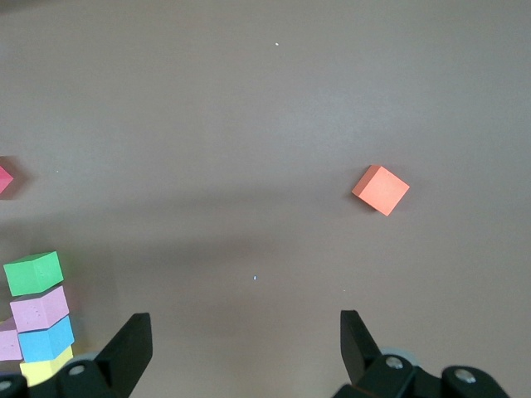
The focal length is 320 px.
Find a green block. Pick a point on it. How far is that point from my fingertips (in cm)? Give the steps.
Where the fingertips would meet: pixel (246, 317), depth ~ 16.4 cm
Green block: pixel (34, 274), depth ~ 58.0 cm
Forward = object depth - fingertip depth = 58.0 - 16.4 = 41.6 cm
Right of the fingertips ~ -41.4 cm
Down from the fingertips ~ 7.5 cm
Distance = sqrt(forward**2 + right**2 + down**2) = sqrt(41.6**2 + (-41.4)**2 + 7.5**2) = 59.2 cm
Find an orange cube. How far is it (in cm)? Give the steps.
Pixel: (382, 189)
Edge pixels: (361, 176), (398, 201)
Size in pixels = sqrt((398 - 361)**2 + (201 - 176)**2) = 45 px
True size ~ 7.8 cm
Depth = focal length * true size / size in pixels = 320 * 7.8 / 45 = 55.5 cm
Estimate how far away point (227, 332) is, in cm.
64.0
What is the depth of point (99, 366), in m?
0.114
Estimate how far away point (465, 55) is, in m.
0.545
